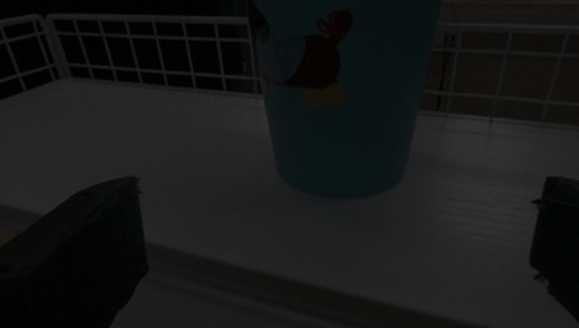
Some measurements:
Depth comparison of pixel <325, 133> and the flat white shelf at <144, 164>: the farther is the flat white shelf at <144, 164>.
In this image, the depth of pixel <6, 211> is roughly 6.8in.
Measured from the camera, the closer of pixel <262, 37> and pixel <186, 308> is pixel <262, 37>.
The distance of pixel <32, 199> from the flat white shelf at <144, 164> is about 1.9in.
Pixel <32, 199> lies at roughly 6.8in from the camera.
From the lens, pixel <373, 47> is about 4.9in away.
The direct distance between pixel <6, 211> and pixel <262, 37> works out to 5.3in.
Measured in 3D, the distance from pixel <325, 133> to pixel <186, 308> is 10.7in.
